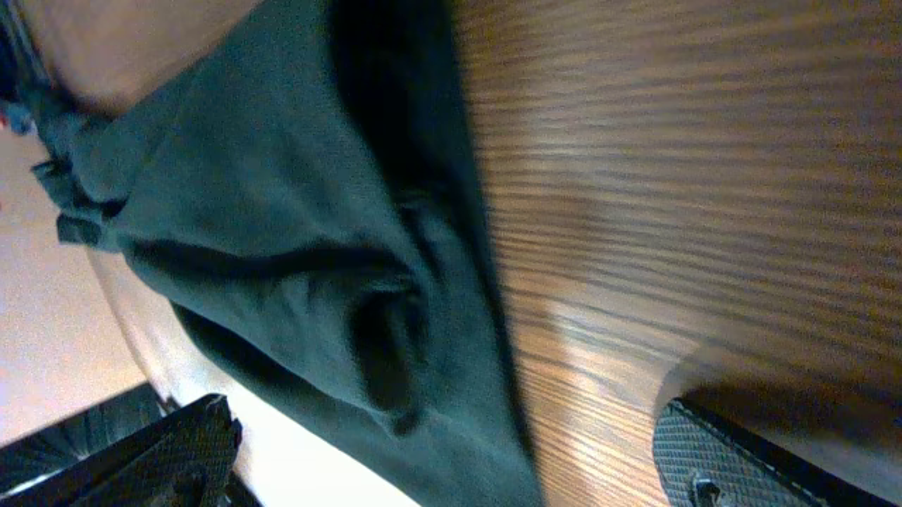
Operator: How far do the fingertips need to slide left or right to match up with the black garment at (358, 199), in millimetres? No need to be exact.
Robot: left 26 mm
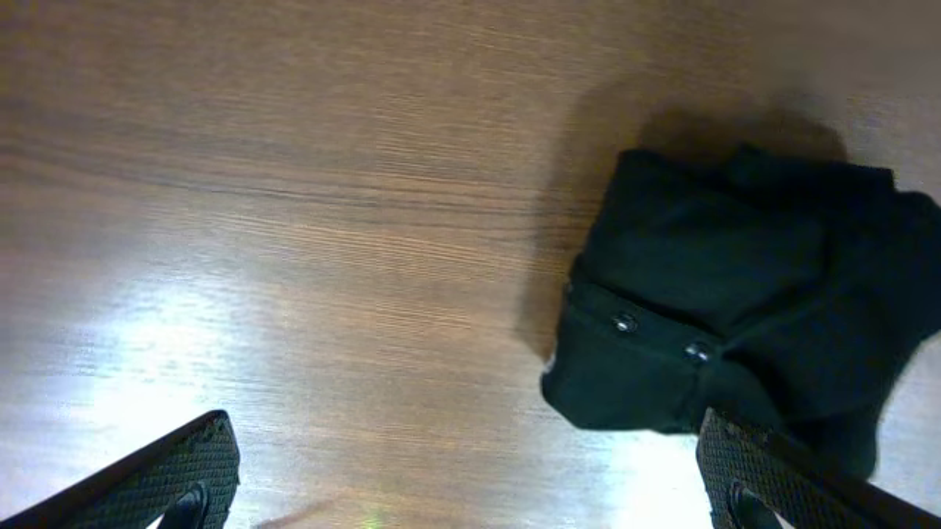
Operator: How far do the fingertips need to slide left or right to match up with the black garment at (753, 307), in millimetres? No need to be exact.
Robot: right 145 mm
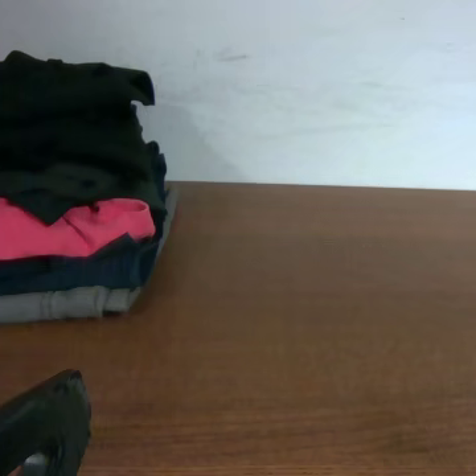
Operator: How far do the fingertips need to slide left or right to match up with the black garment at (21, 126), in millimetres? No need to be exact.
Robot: left 227 mm
